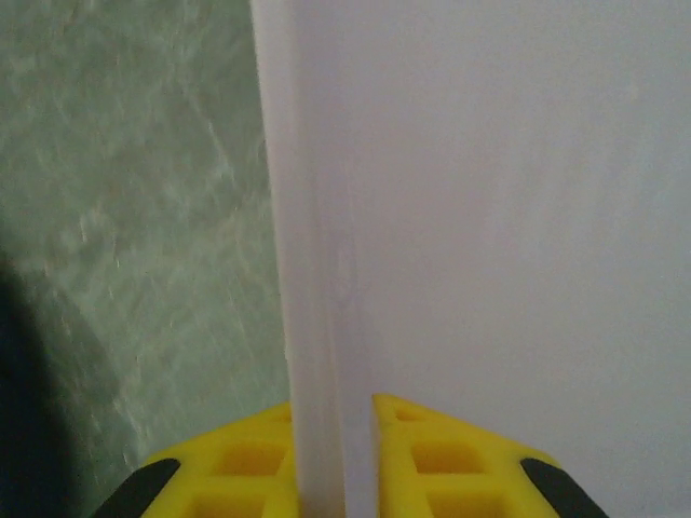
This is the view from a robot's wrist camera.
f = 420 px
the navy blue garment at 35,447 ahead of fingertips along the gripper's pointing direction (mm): 68
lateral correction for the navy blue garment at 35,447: left
